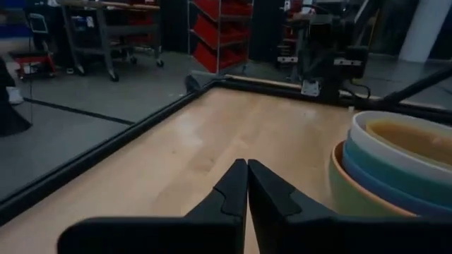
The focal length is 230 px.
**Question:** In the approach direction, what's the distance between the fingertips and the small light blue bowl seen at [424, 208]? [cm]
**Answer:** 7.1

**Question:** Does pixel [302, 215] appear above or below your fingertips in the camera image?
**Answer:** below

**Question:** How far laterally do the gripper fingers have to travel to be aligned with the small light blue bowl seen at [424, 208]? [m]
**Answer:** 0.167 right

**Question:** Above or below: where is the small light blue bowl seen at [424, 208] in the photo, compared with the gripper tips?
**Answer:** below

